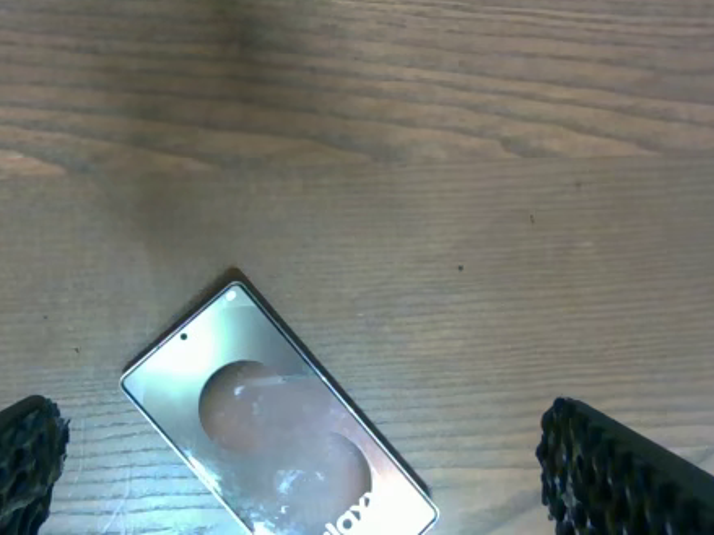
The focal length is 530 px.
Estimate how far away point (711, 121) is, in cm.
33.3
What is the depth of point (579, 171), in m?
0.313
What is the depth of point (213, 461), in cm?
25.8
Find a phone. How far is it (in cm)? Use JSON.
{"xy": [228, 386], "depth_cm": 25.9}
